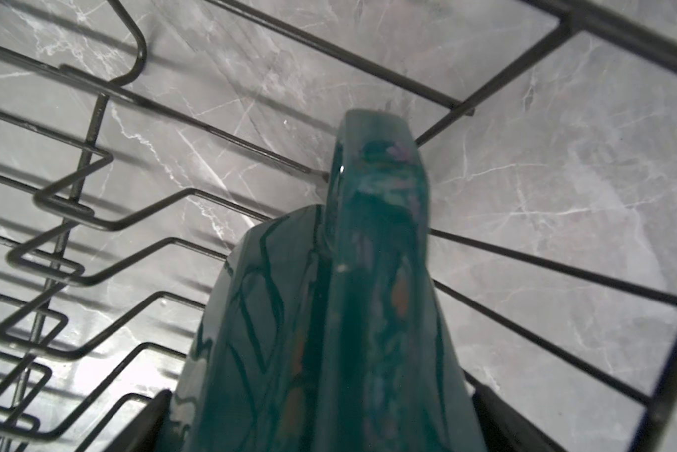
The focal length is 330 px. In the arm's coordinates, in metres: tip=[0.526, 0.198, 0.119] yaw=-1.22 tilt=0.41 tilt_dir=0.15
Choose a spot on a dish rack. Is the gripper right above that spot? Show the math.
Dish rack: pixel (570, 13)
Where the gripper would land: (300, 301)
Offset right in the picture ≈ 0.051 m
Offset up in the picture ≈ 0.092 m
Picture right, in the arm's axes = (cos(yaw), sin(yaw)) = (cos(-1.22), sin(-1.22)) = (0.344, -0.939)
Picture up, in the arm's axes = (-sin(yaw), cos(yaw)) = (0.939, 0.344)
Move = offset right · picture right + offset up · picture up = 0.051 · (0.344, -0.939) + 0.092 · (0.939, 0.344) = (0.104, -0.016) m
Target = tip + move = (0.526, 0.198) + (0.104, -0.016) = (0.630, 0.182) m
Distance to move = √(0.104² + (-0.016)²) = 0.105 m
Lined up (within 0.02 m)? 0.105 ≥ 0.02, so no
